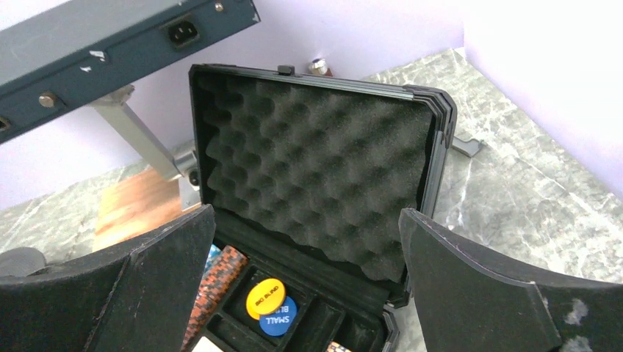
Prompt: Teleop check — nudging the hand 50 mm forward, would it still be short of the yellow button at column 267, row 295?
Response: Yes

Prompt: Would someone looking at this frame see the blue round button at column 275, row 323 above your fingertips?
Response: No.

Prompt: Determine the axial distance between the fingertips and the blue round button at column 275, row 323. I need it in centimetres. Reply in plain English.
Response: The approach-axis offset between the TCP and the blue round button at column 275, row 323 is 3 cm.

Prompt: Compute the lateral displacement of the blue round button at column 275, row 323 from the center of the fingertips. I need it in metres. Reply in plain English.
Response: The left-right offset of the blue round button at column 275, row 323 with respect to the end effector is 0.04 m to the left.

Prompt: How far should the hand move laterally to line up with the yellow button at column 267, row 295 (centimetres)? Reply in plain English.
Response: The left/right displacement of the yellow button at column 267, row 295 relative to the tool tip is 6 cm to the left.

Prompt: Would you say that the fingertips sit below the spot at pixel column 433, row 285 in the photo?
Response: No.

